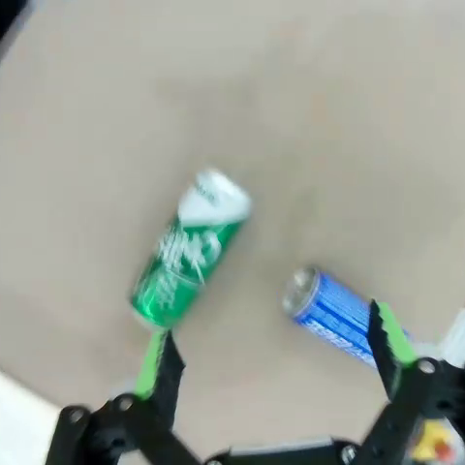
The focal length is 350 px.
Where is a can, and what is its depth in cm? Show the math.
Pixel: (213, 210)
Edges: (142, 320), (231, 181)
Size in the image = √((231 - 142)² + (320 - 181)²) = 165 px
Physical size ≈ 13.5 cm
Depth = focal length × physical size / size in the image = 350 × 13.5 / 165 = 28.6 cm
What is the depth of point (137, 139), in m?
0.30
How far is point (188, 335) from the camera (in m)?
0.34
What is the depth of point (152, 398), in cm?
9.8
